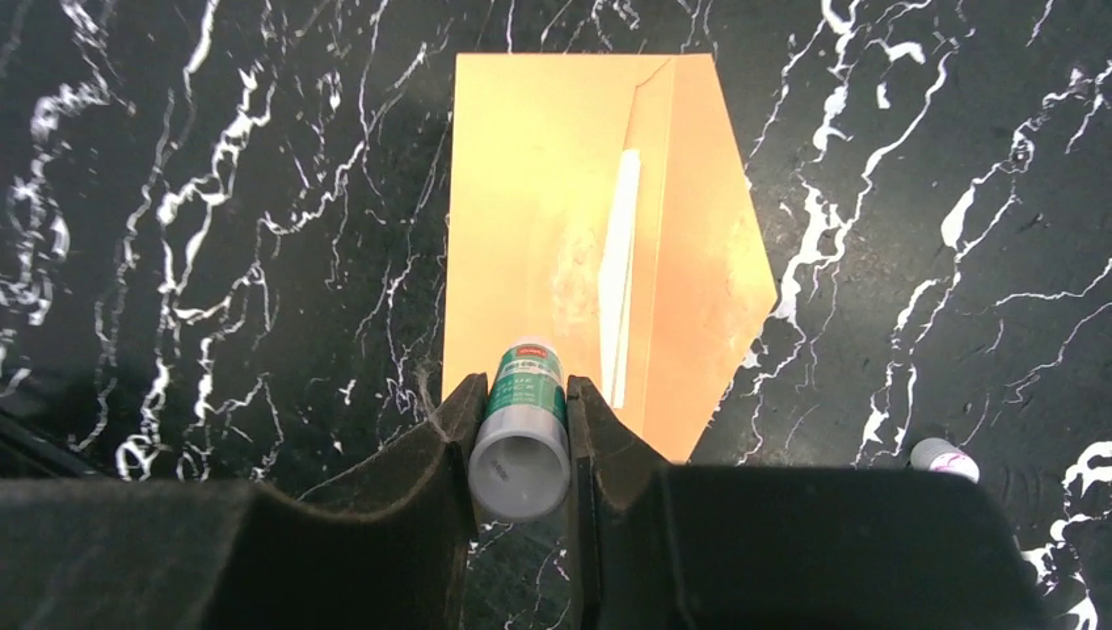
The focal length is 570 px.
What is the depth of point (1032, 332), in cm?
25.2
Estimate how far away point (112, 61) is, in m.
0.342
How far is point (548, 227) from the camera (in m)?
0.291
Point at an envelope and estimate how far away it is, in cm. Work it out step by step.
Pixel: (561, 117)
Opposite edges: (447, 248), (767, 261)
Apparent size = √((767 − 447)² + (261 − 248)²) = 320 px
Real size ≈ 16.1 cm
Distance = focal length × real size / apparent size = 570 × 16.1 / 320 = 28.7 cm
